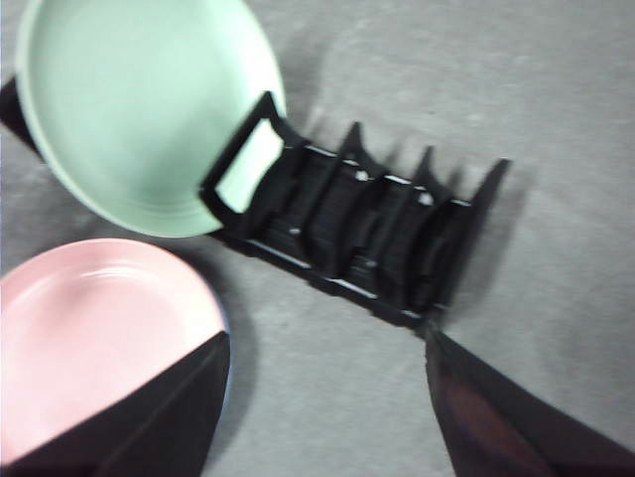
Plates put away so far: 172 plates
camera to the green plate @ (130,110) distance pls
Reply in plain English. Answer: Seen from the camera, the green plate @ (130,110) lies at a depth of 32.0 cm.
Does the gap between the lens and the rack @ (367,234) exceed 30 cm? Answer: Yes
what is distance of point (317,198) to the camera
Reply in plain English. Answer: The camera is separated from point (317,198) by 30.1 cm.
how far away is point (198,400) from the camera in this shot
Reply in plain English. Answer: Looking through the camera, point (198,400) is about 9.9 cm away.
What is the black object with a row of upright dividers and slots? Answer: Rack
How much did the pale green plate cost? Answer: Can't tell from the photo
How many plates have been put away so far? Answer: 172 plates
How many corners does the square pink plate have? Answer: None, it's rounded, not square
